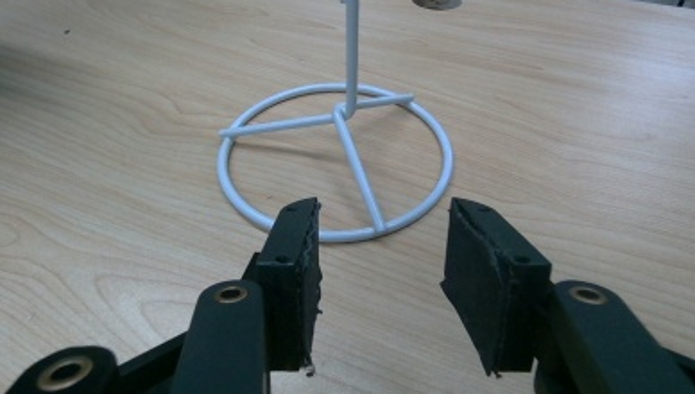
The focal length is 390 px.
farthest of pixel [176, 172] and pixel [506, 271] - Pixel [176, 172].
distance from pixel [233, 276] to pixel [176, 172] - 8.2 cm.
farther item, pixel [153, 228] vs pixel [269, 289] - Pixel [153, 228].
